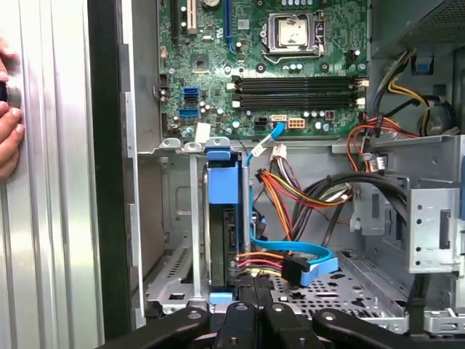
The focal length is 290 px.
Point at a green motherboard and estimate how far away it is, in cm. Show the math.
Position in the image: (243, 61)
Edge pixels: (160, 69), (366, 69)
Span in the image = 366 − 160 = 206 px
Actual span ≈ 24.5 cm
Distance = focal length × actual span ÷ span in the image = 290 × 24.5 ÷ 206 = 34.5 cm
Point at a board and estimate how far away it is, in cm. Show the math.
Position in the image: (182, 69)
Edge pixels: (160, 69), (366, 69)
Span in the image = 366 − 160 = 206 px
Actual span ≈ 24.5 cm
Distance = focal length × actual span ÷ span in the image = 290 × 24.5 ÷ 206 = 34.5 cm
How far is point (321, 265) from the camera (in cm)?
17.0
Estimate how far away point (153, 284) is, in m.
0.246
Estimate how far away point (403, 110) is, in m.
0.351
